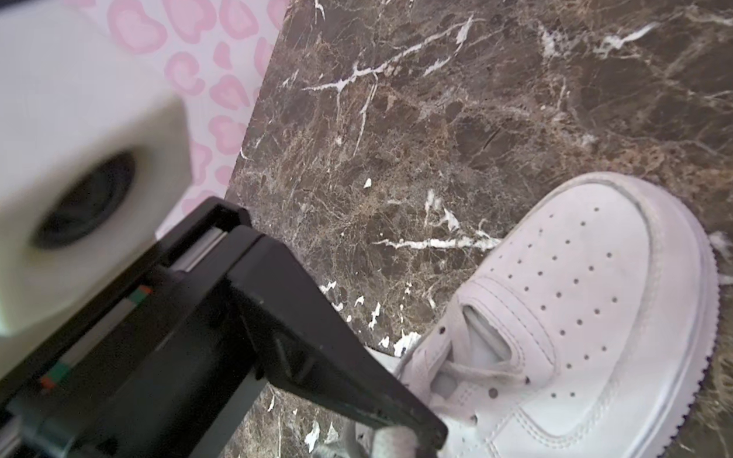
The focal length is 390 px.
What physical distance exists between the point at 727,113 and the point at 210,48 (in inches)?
27.82

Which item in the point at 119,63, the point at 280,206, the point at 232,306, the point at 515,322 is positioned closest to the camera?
the point at 119,63

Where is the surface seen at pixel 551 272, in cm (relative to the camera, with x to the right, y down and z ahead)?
(7.6, 1.7, 15.1)

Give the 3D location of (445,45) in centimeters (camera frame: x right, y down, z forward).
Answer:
(6.8, -14.3, 32.9)

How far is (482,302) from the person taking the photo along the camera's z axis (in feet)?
0.527

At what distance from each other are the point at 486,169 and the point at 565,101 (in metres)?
0.062

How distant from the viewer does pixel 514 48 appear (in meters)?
0.270

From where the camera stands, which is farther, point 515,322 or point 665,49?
point 665,49

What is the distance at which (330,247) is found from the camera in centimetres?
38.9

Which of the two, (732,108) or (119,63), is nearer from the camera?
(119,63)

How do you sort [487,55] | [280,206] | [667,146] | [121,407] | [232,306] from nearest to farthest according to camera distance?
[121,407], [232,306], [667,146], [487,55], [280,206]

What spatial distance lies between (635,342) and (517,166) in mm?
133

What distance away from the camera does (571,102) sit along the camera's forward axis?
22.4cm

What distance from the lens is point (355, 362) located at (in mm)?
116

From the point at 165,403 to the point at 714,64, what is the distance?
25.6 centimetres

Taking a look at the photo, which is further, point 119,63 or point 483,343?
point 483,343

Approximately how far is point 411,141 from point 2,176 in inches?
11.65

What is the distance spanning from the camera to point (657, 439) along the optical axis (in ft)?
0.460

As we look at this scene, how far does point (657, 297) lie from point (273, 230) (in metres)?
0.424

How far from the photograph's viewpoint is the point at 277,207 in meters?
0.505

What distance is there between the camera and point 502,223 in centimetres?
24.1

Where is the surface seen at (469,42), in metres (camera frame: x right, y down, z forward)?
(0.082, -0.137, 0.307)

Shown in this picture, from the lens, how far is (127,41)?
63.4 centimetres
